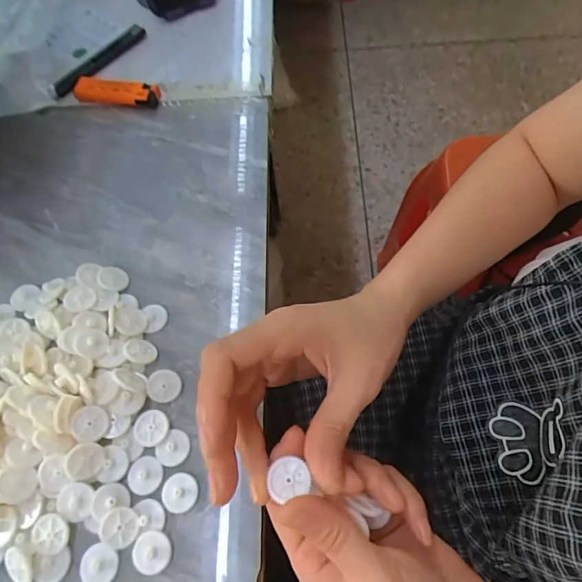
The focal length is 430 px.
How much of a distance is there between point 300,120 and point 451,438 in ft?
4.631

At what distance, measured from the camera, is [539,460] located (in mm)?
248

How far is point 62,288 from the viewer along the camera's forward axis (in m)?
0.324

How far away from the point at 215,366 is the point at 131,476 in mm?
124

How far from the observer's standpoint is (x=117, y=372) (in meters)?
0.279

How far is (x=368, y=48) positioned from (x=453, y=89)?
1.314 feet

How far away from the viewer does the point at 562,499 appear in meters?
0.183

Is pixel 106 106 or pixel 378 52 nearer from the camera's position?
pixel 106 106

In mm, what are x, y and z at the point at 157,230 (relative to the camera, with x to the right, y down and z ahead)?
(-110, -50, 353)

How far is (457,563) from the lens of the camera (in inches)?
8.74

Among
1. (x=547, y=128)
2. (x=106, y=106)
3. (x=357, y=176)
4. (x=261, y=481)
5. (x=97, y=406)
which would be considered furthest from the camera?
(x=357, y=176)

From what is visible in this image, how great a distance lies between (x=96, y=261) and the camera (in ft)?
1.115

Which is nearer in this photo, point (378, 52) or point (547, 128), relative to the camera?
point (547, 128)

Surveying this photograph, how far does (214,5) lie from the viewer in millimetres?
494

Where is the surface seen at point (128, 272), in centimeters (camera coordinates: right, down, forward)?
(-12.6, -1.5, 33.4)

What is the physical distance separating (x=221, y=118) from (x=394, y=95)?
1364 mm

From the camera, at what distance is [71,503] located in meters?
0.251

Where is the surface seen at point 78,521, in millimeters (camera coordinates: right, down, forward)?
(-125, 136, 253)

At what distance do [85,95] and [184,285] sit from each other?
0.243 meters

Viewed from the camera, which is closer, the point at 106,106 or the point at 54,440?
the point at 54,440

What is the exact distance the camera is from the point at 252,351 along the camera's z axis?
205mm

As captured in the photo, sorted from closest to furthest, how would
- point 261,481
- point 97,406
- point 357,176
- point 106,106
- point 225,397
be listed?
point 225,397 → point 261,481 → point 97,406 → point 106,106 → point 357,176

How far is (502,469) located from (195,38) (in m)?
0.514
